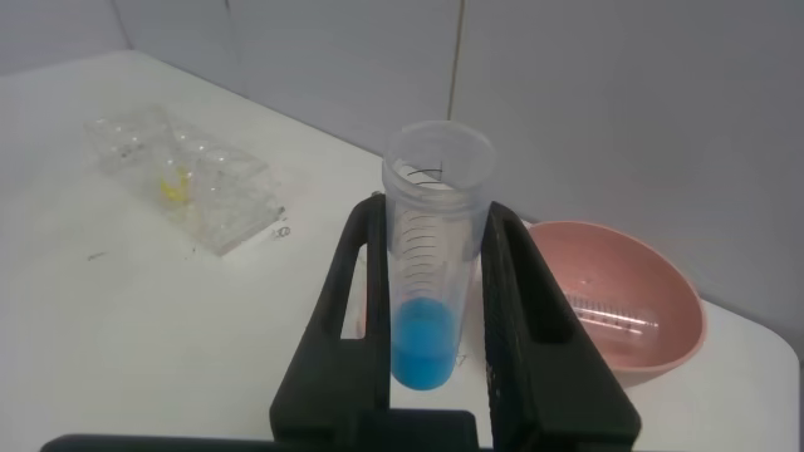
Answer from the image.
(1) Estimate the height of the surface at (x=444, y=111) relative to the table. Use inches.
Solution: 3.9 inches
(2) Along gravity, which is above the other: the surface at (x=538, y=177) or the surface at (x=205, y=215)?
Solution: the surface at (x=538, y=177)
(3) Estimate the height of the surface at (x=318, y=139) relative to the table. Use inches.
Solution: 0.0 inches
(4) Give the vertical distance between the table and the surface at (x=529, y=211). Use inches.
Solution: 0.6 inches
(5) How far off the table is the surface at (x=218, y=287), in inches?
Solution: 0.0 inches
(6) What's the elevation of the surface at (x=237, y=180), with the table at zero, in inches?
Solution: 1.7 inches
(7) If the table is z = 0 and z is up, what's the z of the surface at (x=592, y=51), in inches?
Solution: 7.8 inches
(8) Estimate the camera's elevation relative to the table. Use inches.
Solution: 11.9 inches
